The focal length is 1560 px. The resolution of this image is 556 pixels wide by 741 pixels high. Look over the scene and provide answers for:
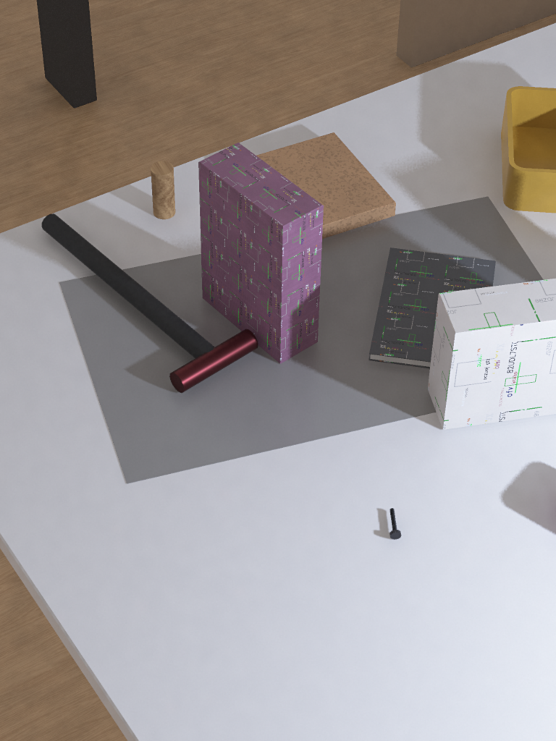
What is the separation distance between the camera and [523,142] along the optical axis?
6.925ft

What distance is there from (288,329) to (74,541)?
1.161ft

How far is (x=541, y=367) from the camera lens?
1.694 m

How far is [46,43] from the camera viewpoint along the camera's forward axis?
10.888 feet

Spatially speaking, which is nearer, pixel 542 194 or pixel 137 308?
pixel 137 308

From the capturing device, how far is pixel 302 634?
5.052 ft

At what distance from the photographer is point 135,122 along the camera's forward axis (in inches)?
130.04

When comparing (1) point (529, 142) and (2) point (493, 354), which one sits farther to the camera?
(1) point (529, 142)

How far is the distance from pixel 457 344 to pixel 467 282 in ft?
0.876

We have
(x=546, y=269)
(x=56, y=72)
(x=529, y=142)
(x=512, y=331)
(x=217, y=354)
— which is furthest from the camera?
(x=56, y=72)

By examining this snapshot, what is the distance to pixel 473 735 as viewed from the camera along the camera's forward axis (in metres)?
1.461

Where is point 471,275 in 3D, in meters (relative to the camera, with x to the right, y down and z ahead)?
(0.237, -0.116, 1.903)

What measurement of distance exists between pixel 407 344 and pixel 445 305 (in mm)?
162

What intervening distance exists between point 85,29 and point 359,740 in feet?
6.911

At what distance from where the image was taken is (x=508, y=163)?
198.3 centimetres

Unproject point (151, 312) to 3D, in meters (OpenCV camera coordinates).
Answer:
(-0.149, -0.069, 1.835)

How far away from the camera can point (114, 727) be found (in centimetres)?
226.1

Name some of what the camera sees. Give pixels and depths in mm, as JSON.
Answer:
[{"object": "bolt", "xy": [394, 532], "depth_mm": 1618}, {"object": "cylinder", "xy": [163, 189], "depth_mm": 1956}]
